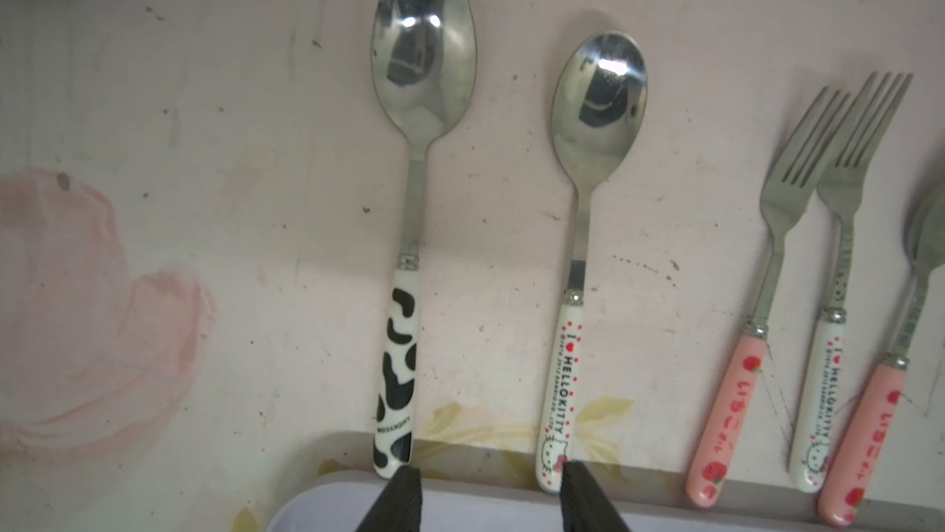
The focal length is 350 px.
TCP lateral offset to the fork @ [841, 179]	Right by 16.0 centimetres.
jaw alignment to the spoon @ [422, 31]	Left by 2.5 centimetres, up by 10.7 centimetres.
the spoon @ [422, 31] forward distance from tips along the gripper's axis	9.1 centimetres.
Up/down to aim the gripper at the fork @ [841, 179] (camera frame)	Up.
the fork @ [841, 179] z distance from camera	16.1 centimetres.
